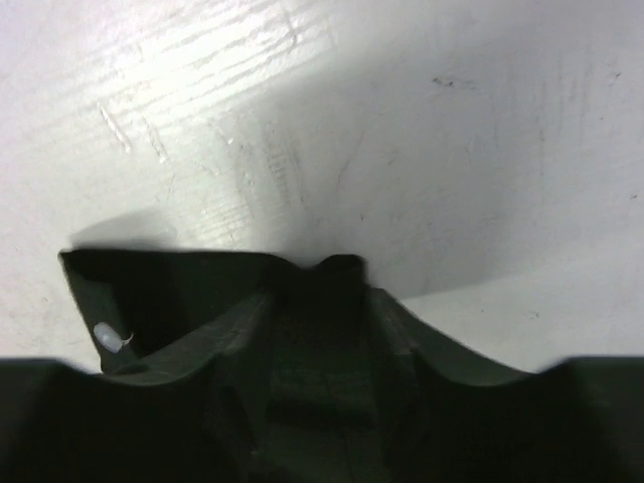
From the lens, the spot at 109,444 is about 4.0cm away.
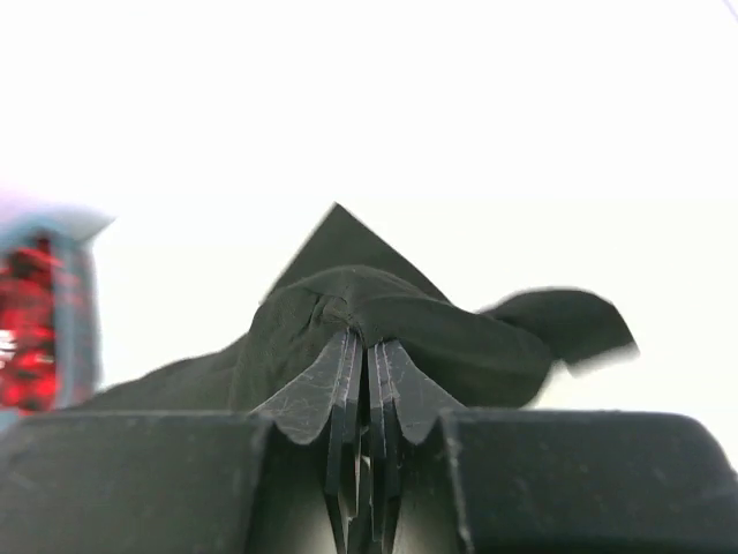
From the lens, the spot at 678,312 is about 37.8cm away.
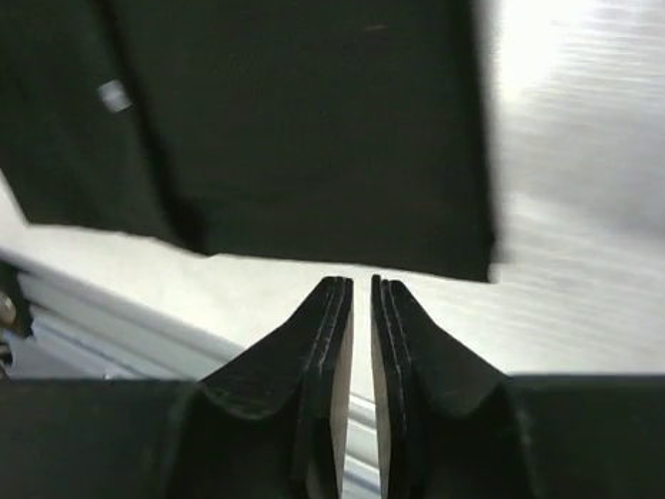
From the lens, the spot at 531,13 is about 14.7cm away.
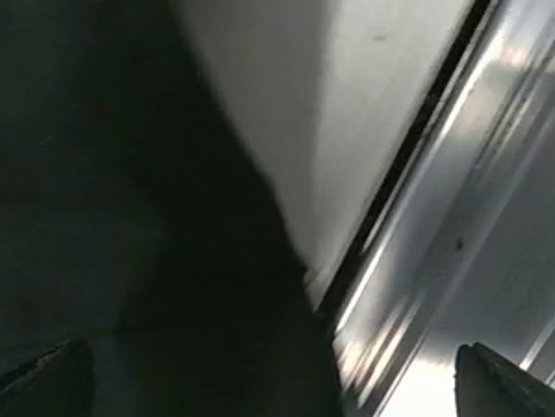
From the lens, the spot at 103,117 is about 15.4cm away.
